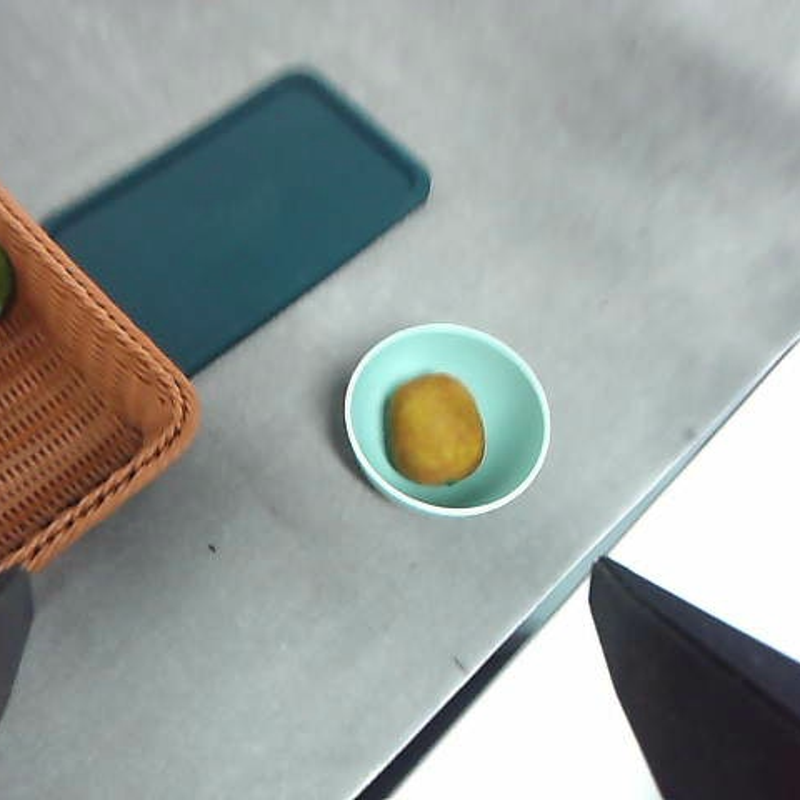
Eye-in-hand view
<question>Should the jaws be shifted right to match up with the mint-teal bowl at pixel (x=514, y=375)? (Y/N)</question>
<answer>Y</answer>
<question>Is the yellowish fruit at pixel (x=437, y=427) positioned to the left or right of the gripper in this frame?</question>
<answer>right</answer>
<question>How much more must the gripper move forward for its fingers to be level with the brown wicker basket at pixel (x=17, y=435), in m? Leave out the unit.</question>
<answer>0.326</answer>
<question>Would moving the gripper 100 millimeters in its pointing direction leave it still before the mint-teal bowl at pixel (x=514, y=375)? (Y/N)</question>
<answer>Y</answer>
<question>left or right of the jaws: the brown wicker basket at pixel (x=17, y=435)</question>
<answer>left</answer>
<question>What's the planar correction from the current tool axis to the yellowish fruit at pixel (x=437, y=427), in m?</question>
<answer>right: 0.071, down: 0.099</answer>
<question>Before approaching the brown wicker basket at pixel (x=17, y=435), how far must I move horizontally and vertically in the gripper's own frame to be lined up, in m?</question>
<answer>left: 0.184, down: 0.113</answer>
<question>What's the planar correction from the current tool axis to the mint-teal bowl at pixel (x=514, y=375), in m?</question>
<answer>right: 0.121, down: 0.076</answer>
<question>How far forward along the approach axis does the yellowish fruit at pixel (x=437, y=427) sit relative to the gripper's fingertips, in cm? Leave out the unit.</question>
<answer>30.6</answer>
